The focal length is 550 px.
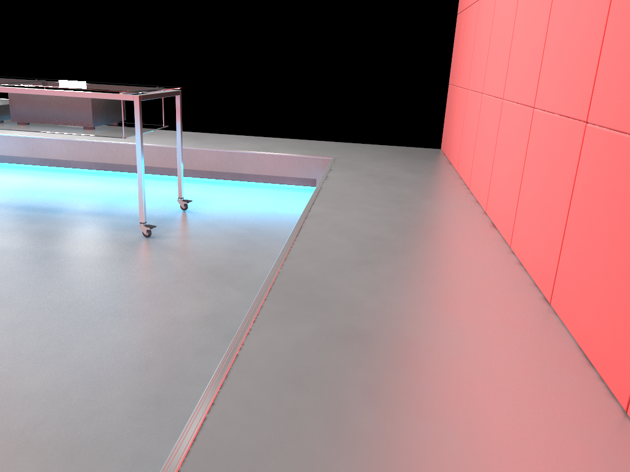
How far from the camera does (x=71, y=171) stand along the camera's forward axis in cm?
402

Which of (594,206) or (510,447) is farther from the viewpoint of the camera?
(594,206)

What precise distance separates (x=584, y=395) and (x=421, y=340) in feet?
1.16

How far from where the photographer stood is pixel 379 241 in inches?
78.3

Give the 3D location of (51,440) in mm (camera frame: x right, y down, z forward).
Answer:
(-606, 470, 1254)

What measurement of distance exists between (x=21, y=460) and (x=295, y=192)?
273cm

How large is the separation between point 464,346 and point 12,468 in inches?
40.3

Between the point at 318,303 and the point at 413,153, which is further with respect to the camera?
the point at 413,153

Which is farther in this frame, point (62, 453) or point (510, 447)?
point (62, 453)

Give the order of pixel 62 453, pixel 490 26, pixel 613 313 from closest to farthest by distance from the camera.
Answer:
pixel 613 313
pixel 62 453
pixel 490 26

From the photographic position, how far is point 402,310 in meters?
1.43

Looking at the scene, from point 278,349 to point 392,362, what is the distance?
0.25m

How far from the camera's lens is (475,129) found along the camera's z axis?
2.89 m

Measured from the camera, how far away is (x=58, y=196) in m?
3.31

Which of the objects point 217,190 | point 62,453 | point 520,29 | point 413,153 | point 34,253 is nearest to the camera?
point 62,453

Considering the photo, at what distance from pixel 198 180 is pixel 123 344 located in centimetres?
238

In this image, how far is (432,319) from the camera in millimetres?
1392

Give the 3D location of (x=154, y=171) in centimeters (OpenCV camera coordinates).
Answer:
(-120, -48, 406)

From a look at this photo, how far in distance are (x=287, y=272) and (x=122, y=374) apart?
1.79ft

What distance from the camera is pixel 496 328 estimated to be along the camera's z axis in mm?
1362

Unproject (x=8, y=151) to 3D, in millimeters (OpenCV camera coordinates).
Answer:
(-2207, -610, 3933)

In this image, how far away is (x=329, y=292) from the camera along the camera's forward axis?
152 centimetres

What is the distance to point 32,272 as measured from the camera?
2179 mm
